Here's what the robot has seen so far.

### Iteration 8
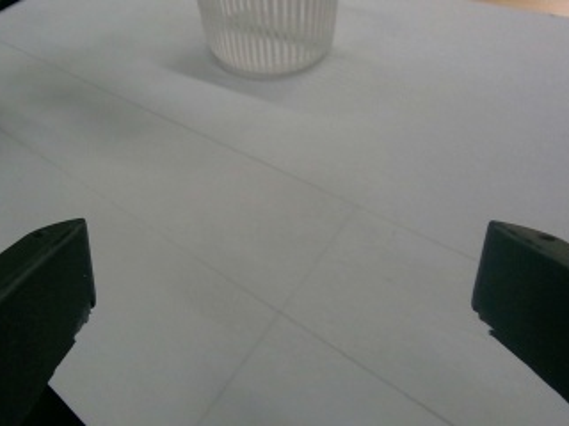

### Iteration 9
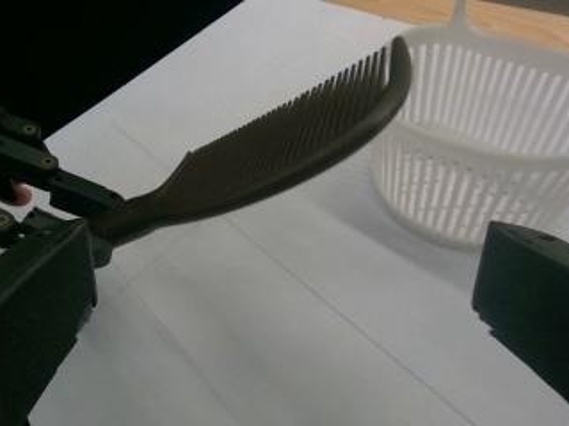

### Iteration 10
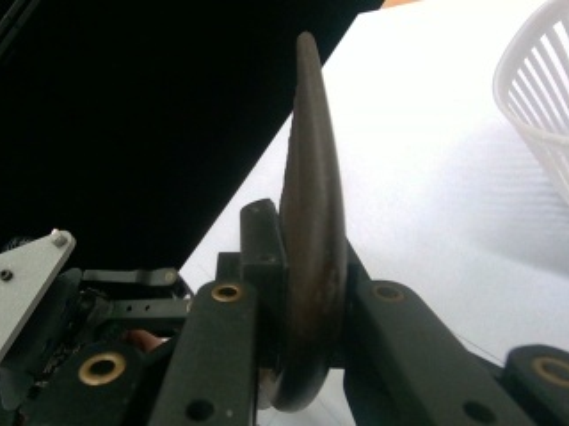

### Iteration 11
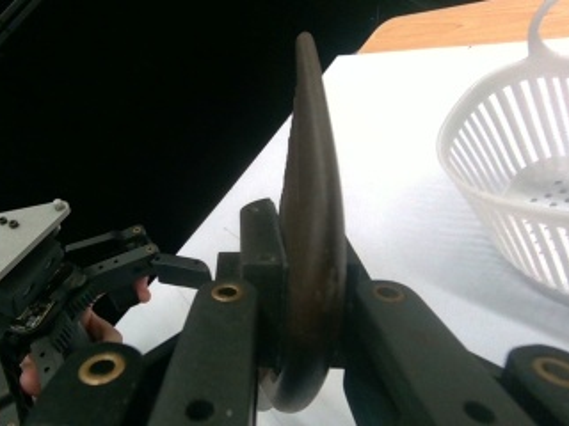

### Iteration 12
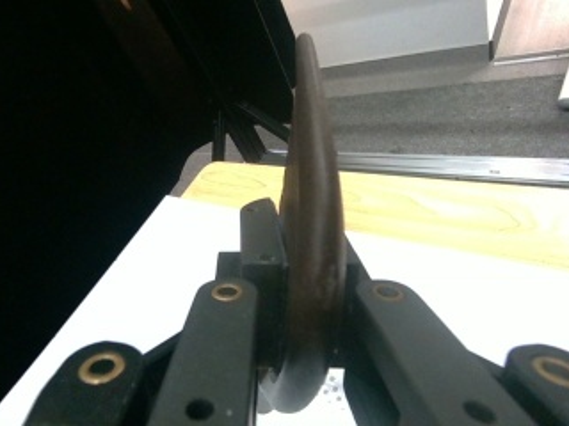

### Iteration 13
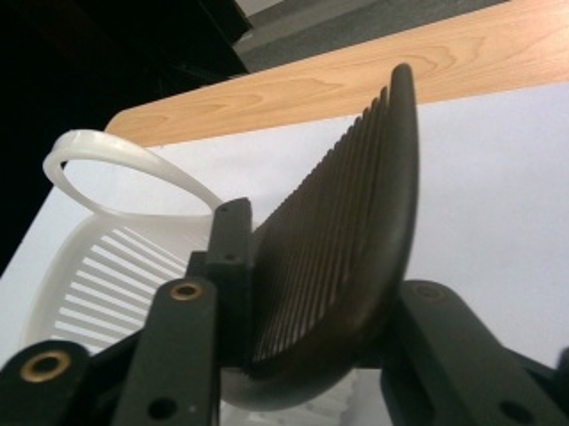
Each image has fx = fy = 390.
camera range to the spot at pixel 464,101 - 0.225 m
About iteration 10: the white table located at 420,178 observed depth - 0.323 m
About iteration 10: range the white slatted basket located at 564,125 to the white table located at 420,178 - 0.100 m
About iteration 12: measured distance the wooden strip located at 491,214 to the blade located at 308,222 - 0.358 m
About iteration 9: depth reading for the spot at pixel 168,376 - 0.251 m
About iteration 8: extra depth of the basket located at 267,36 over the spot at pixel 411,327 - 0.106 m
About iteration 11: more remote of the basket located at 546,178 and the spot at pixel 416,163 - the spot at pixel 416,163
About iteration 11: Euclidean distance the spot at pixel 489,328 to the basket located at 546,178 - 0.112 m
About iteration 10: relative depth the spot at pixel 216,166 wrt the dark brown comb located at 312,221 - 1.157 m
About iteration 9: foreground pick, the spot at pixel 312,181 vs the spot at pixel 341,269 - the spot at pixel 341,269
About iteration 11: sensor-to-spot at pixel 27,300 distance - 0.194 m
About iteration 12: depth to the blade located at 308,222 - 0.075 m
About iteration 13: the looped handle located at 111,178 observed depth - 0.403 m
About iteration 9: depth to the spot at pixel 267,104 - 0.396 m
